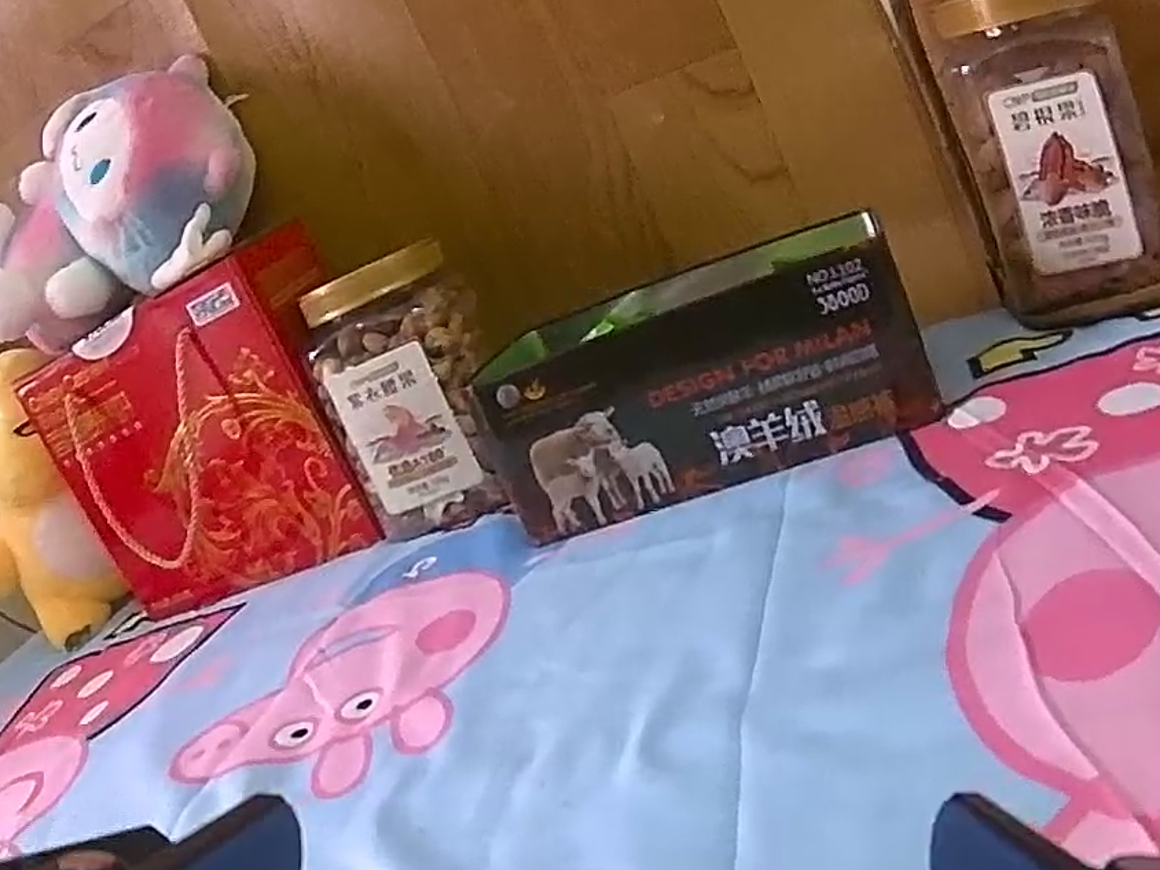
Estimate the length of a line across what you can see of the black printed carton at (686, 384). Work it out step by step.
Physical size ~ 19.6 cm
Opposite edges: (490, 448), (910, 312)
Size in the image = sqrt((910 - 490)**2 + (448 - 312)**2) = 441 px
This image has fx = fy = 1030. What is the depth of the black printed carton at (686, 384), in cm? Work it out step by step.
Depth = focal length * physical size / size in the image = 1030 * 19.6 / 441 = 45.8 cm
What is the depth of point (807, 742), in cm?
27.4
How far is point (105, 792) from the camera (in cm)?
43.3
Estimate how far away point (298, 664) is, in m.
0.477
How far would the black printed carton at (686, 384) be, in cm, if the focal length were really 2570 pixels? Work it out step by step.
Depth = focal length * physical size / size in the image = 2570 * 19.6 / 441 = 114.2 cm
